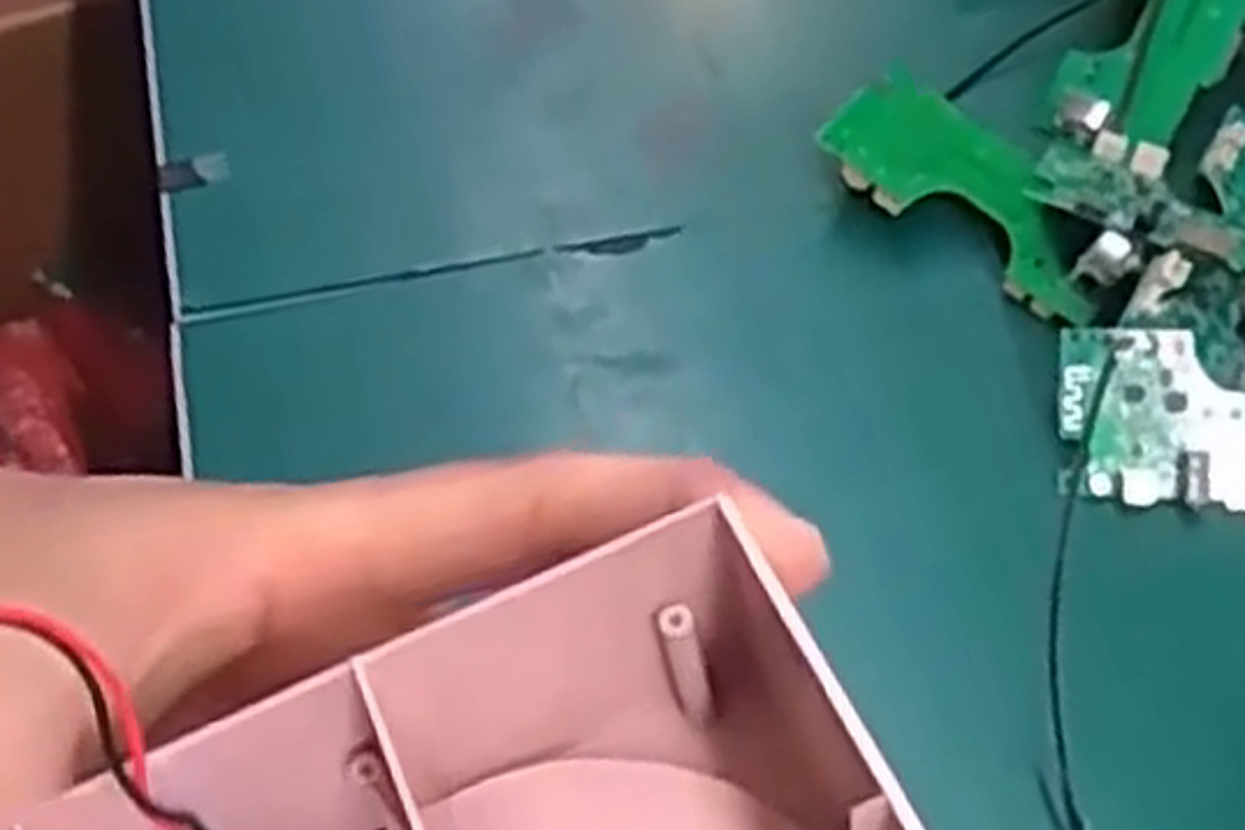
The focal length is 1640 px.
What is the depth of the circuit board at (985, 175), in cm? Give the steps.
Endpoints: (821, 129), (1091, 312)
Physical size ≈ 8.6 cm
Apparent size = sqrt((1091 - 821)^2 + (312 - 129)^2) = 326 px
Depth = focal length * physical size / apparent size = 1640 * 8.6 / 326 = 43.3 cm
